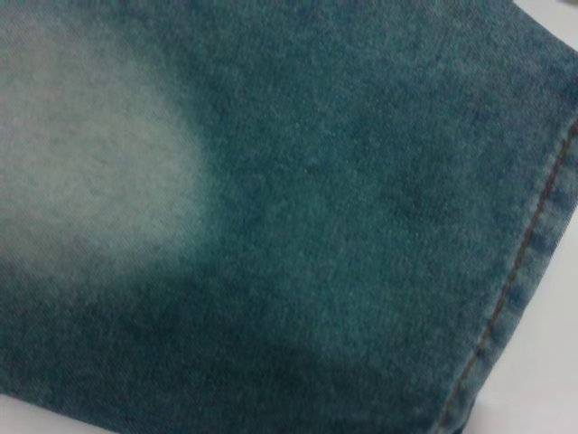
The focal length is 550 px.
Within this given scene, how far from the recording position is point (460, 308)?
0.198 meters

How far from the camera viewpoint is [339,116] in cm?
20.7

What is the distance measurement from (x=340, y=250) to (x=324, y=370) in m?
0.042

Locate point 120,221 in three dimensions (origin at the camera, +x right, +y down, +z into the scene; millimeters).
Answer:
(-60, 1, 190)

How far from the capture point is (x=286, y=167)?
20.1cm

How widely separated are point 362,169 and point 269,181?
3.5 cm

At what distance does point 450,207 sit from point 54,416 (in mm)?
155

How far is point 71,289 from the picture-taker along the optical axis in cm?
18.5

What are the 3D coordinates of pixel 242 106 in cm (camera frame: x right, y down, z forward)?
(-1.9, -4.2, 20.3)

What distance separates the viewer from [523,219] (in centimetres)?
20.6

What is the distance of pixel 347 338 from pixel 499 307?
0.058 metres

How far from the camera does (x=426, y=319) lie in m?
0.196

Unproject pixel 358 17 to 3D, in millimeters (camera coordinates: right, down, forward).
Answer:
(25, -77, 211)

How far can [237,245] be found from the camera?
0.194 meters

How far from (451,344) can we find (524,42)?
0.391 feet

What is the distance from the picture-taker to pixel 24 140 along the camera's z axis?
191 millimetres

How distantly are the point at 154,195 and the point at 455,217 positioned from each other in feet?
0.360

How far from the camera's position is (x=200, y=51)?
20.3 cm
